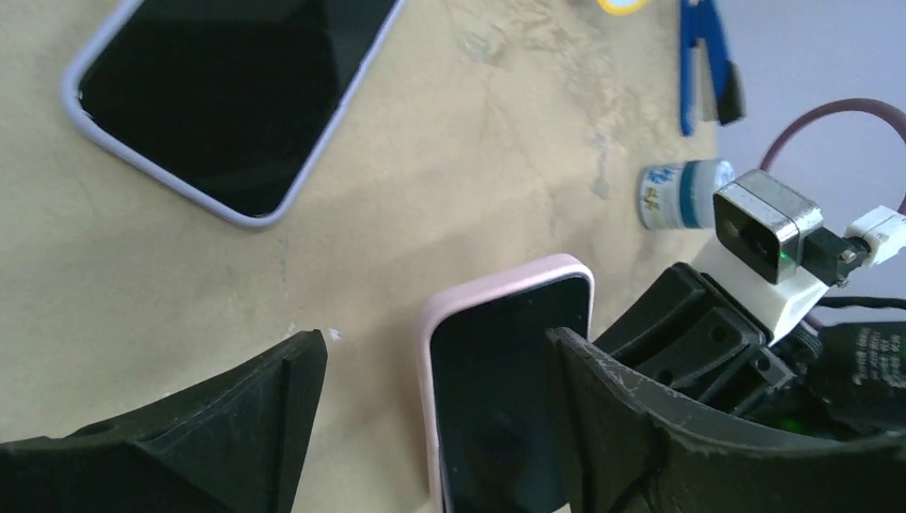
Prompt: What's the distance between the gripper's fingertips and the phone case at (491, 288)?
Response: 3.1 cm.

